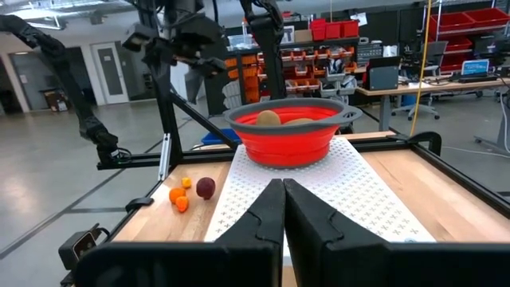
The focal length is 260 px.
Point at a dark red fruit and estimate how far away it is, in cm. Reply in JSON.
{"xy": [205, 184], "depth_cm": 59.6}
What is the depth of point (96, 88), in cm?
583.2
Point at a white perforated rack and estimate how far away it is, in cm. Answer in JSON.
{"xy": [340, 178], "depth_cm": 35.8}
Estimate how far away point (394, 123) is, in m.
4.038
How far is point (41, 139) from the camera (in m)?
5.082
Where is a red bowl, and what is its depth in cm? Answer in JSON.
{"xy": [291, 146], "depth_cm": 36.4}
